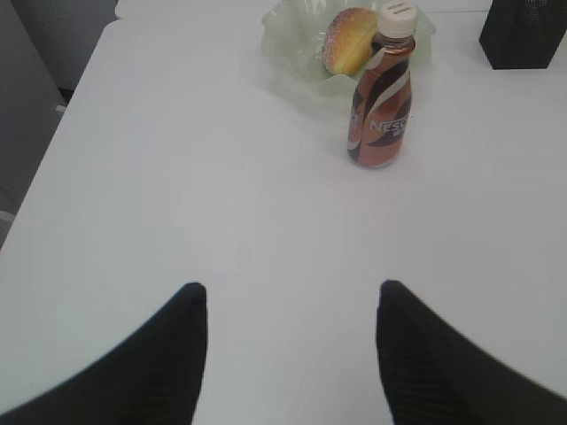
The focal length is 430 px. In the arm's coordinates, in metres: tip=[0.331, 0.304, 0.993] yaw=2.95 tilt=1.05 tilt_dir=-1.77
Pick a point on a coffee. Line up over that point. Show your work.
Coffee: at (383, 97)
Spot straight below the gripper: below the image
Offset right in the image ≈ 0.088 m
Offset up in the image ≈ 0.275 m
Image right, in the arm's axes = (cos(yaw), sin(yaw)) = (cos(2.95), sin(2.95)) = (-0.982, 0.190)
Image up, in the arm's axes = (-sin(yaw), cos(yaw)) = (-0.190, -0.982)
Move = offset right · image right + offset up · image up = 0.088 · (-0.982, 0.190) + 0.275 · (-0.190, -0.982) = (-0.139, -0.253) m
Goal = tip + move = (0.331, 0.304) + (-0.139, -0.253) = (0.192, 0.051) m
Length of the move = √((-0.139)² + (-0.253)²) = 0.289 m
Lined up before the move (within 0.02 m)? 0.289 ≥ 0.02, so no
